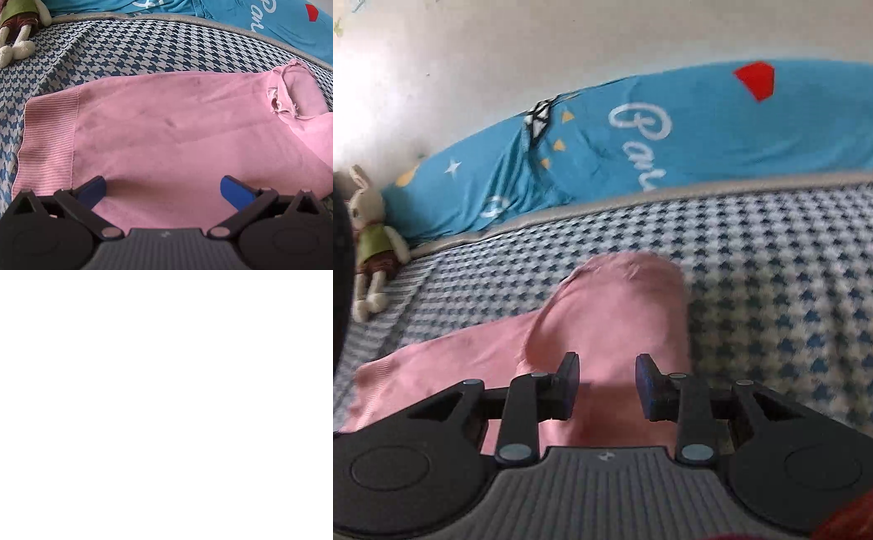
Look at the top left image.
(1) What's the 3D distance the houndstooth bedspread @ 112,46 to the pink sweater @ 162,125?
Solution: 19.0 cm
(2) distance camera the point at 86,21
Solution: 34.3 cm
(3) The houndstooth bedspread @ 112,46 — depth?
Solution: 28.2 cm
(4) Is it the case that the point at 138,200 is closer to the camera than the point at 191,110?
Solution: yes
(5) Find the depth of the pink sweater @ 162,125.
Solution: 19.0 cm
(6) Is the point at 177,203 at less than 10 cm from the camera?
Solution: no
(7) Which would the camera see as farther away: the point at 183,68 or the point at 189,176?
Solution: the point at 183,68
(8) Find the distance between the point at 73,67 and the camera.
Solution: 24.6 cm
